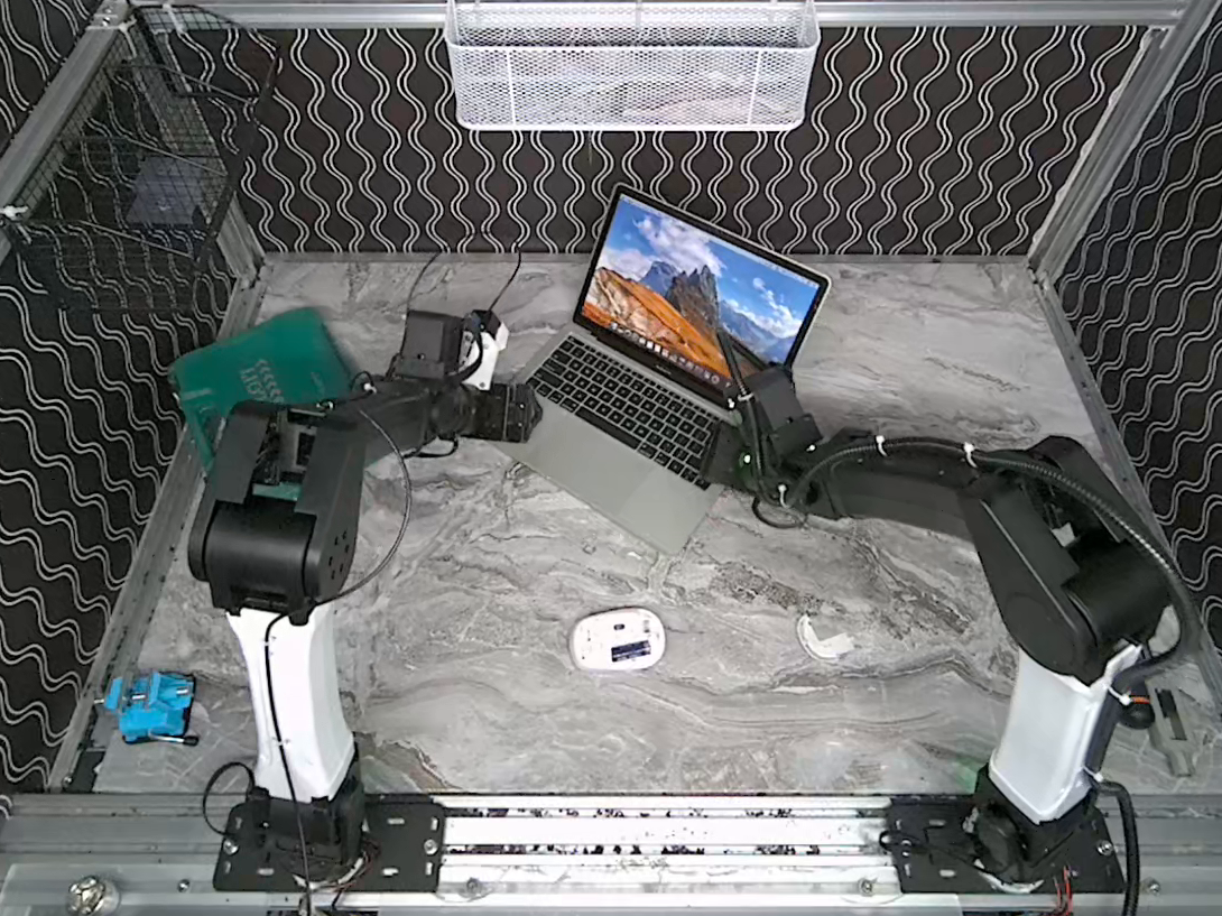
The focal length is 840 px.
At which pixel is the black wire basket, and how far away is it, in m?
(139, 165), 0.990 m
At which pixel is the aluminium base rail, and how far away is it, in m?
(475, 851), 0.768 m
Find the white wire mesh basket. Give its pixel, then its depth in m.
(603, 57), 1.042 m
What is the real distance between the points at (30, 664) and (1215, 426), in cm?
125.6
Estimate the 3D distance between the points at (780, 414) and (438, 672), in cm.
43.8
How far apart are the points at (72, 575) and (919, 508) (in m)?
0.833
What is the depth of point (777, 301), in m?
0.995
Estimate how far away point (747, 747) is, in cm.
81.7
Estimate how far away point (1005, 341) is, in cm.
114.1
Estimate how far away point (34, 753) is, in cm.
81.9
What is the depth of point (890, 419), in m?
1.060
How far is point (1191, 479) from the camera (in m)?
0.948
